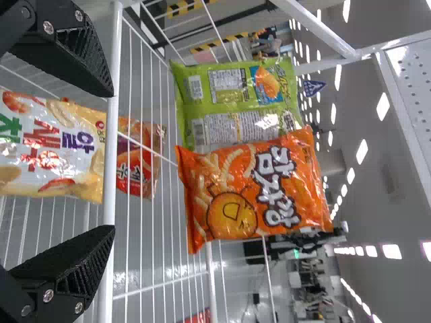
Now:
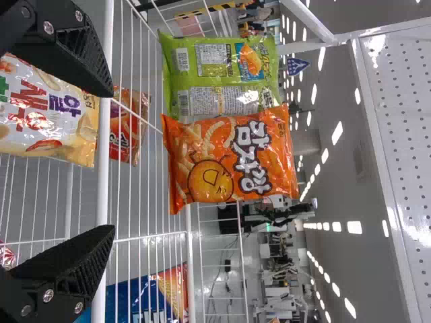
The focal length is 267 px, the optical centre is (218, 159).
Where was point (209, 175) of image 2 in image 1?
[230, 209]
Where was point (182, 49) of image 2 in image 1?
[194, 77]
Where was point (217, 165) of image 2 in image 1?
[238, 198]
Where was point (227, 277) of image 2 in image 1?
[257, 310]
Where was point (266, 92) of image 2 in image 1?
[286, 115]
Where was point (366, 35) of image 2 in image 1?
[392, 47]
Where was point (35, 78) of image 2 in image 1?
[48, 117]
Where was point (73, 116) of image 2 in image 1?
[87, 152]
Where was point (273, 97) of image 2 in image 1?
[294, 119]
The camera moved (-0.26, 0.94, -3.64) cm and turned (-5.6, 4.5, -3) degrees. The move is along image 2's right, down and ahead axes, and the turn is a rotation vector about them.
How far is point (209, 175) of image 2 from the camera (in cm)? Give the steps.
Match in image 1: (230, 209)
Lens distortion: small
With the camera's turn undone = (230, 209) rotated by (5.6, -4.5, 3) degrees = (207, 182)
Shift in y = 182 - 175 = 7 px, too small to triangulate
Depth by eye ≈ 43.7 cm
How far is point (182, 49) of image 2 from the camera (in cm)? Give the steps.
Match in image 1: (194, 77)
Lens distortion: small
With the camera's turn undone = (194, 77) rotated by (5.6, -4.5, 3) degrees = (177, 45)
Shift in x = 177 - 182 = -5 px, too small to triangulate
Depth by eye ≈ 45.9 cm
